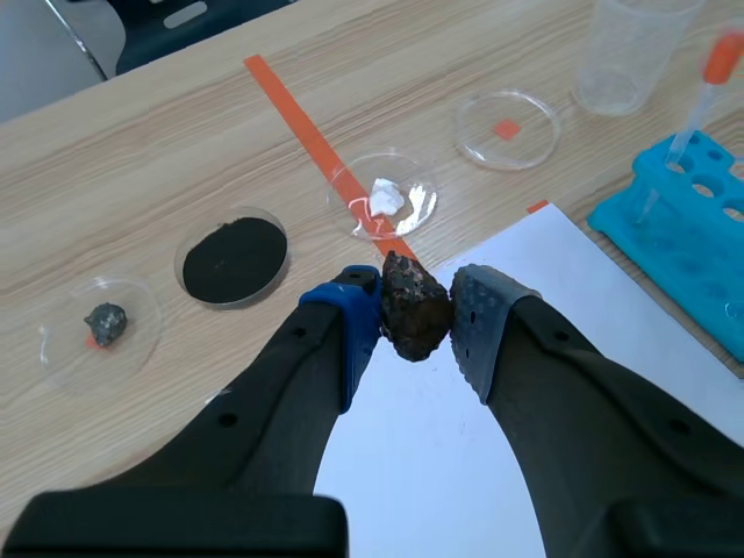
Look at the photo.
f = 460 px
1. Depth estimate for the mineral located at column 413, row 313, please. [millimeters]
It's 139mm away.
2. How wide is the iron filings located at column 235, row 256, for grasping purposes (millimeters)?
About 84mm.
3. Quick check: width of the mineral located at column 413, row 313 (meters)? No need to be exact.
It's about 0.02m across.
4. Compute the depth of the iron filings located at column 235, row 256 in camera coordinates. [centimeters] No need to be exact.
Around 36cm.
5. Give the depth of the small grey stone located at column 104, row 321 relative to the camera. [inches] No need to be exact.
I'd estimate 13in.
